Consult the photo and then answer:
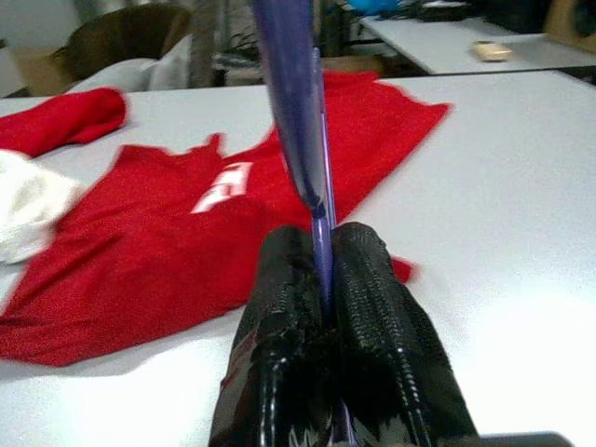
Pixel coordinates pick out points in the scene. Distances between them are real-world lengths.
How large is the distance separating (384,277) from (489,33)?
104.1 cm

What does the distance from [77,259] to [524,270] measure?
316mm

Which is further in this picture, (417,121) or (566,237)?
(417,121)

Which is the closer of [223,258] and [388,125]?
[223,258]

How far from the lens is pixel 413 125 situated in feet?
1.458

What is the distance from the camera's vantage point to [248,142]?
17.58 inches

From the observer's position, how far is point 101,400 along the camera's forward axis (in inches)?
7.58

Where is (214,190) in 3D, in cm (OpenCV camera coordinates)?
(-7.2, -2.6, 32.8)

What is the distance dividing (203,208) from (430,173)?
218 mm

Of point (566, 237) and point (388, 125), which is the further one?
point (388, 125)

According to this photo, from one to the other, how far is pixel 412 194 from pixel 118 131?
1.222ft

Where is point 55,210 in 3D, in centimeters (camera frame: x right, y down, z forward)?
(-20.3, -0.8, 31.5)

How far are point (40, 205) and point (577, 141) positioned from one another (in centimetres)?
54.5

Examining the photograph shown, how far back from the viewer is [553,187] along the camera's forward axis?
345 millimetres

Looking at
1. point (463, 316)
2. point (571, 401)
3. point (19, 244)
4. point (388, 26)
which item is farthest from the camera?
point (388, 26)

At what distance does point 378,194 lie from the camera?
340 millimetres

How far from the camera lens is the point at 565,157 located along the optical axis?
39.0 cm

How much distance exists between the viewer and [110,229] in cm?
29.8

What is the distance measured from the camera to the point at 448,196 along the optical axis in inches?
13.22

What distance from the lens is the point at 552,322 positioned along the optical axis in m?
0.225

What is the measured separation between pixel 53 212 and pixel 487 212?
362 millimetres

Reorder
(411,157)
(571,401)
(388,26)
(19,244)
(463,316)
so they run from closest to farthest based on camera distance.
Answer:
(571,401), (463,316), (19,244), (411,157), (388,26)

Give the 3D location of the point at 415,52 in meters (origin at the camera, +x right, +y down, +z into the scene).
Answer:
(0.248, -0.350, 0.783)
